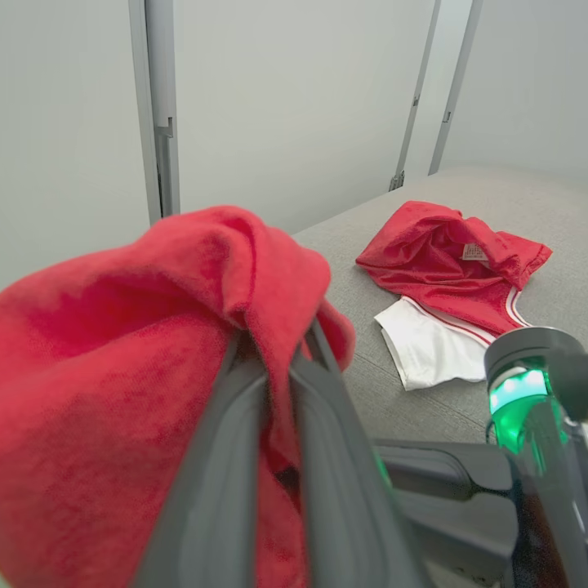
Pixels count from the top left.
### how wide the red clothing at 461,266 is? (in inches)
4.2 inches

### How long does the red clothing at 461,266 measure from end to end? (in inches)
7.1 inches

